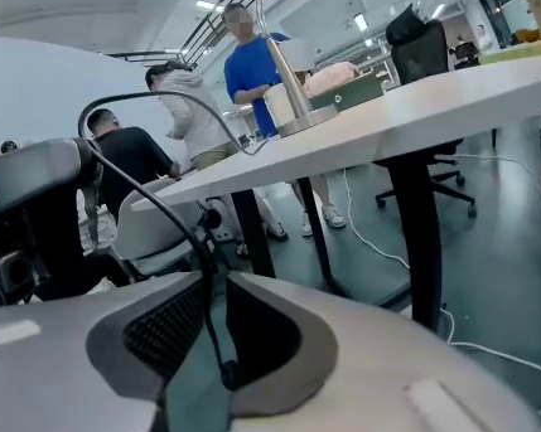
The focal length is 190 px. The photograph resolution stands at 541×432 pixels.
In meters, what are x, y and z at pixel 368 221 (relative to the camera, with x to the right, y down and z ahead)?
(0.652, 0.047, 1.268)

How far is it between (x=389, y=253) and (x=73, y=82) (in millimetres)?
2906

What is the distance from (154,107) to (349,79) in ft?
7.49

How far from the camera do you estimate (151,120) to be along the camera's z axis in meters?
1.75

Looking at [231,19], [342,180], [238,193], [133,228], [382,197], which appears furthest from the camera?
[342,180]

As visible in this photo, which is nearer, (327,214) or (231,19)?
(231,19)

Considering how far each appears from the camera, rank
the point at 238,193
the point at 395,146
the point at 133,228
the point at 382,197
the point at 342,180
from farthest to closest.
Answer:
the point at 342,180
the point at 382,197
the point at 133,228
the point at 238,193
the point at 395,146

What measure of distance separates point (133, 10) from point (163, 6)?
2.872ft

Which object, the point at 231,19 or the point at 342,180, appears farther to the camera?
the point at 342,180

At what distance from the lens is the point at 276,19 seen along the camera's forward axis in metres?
2.04

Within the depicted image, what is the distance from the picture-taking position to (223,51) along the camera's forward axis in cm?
267.9

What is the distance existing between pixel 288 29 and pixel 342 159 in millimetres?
3708

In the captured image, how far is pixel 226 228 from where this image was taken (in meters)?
1.64

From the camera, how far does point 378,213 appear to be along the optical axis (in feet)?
4.23

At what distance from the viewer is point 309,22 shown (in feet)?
7.54

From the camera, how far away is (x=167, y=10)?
8.870 ft

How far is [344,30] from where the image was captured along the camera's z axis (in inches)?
96.73

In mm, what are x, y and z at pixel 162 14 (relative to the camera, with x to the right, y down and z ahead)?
(-2609, -5400, 2774)

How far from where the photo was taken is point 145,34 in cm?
326.9

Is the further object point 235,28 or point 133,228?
point 235,28

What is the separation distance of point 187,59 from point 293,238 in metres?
5.07

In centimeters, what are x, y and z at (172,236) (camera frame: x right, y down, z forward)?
(-39.9, 9.5, 72.3)

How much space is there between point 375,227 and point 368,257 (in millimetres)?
263
